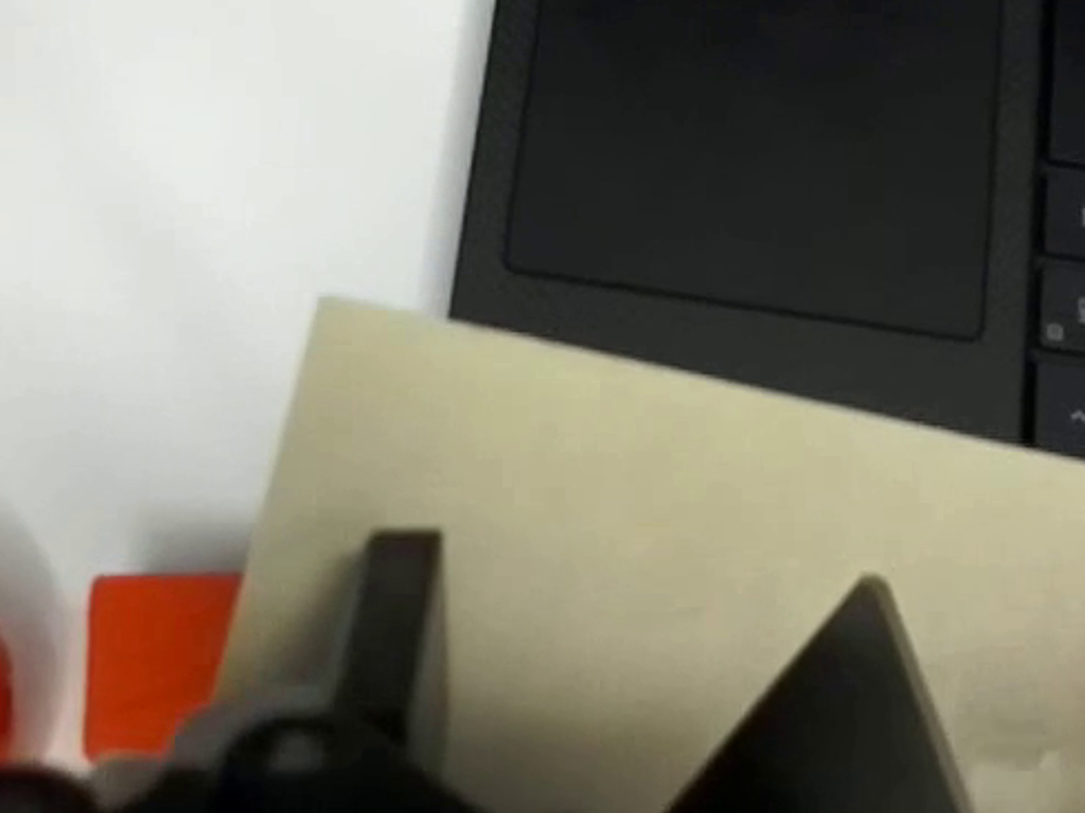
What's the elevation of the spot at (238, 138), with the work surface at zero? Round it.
0.00 m
